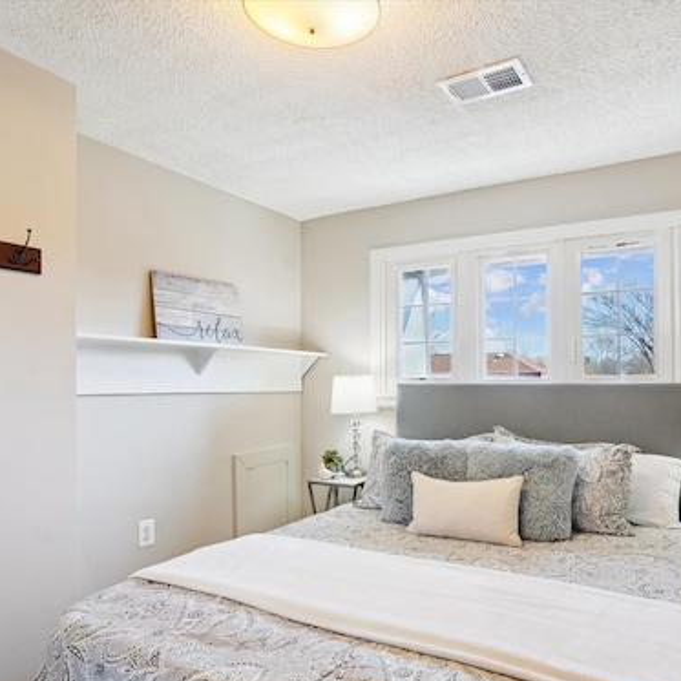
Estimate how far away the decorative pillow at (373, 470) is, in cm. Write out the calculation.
Edge pixels: (383, 430), (366, 508)
Real size ≈ 39.9 cm
Apparent size = √((383 - 366)² + (508 - 430)²) = 80 px
Focal length ≈ 570 px
Distance = focal length × real size / apparent size = 570 × 39.9 / 80 = 284.3 cm
